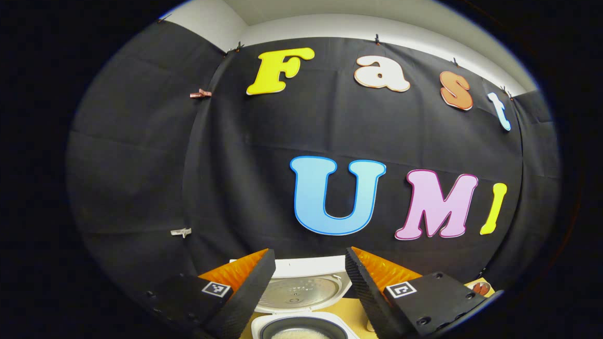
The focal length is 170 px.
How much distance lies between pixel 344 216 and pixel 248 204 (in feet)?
1.165

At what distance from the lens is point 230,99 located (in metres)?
0.662

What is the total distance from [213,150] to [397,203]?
30.01 inches

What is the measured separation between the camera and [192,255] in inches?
22.30

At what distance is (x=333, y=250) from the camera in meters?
0.528

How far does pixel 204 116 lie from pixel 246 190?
0.455m

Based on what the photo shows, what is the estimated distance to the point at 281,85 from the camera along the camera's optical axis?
623 millimetres

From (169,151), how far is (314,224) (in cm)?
68.5

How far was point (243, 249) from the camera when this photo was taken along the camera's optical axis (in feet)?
1.933

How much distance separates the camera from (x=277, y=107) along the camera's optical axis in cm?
62.1

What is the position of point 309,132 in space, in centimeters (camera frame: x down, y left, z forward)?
(-15.4, -2.6, 58.8)

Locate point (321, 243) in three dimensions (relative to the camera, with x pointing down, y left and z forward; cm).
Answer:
(30.4, -7.2, 54.1)

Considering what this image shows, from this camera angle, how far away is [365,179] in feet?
1.751

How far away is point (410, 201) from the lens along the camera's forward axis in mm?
486

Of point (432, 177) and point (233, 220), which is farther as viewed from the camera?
point (233, 220)

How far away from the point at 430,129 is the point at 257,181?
0.697m

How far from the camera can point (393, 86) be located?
514mm

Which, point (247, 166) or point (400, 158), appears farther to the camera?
point (247, 166)

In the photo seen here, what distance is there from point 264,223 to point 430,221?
636 mm

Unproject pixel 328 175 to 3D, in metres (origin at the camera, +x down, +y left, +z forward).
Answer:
(0.024, -0.094, 0.565)
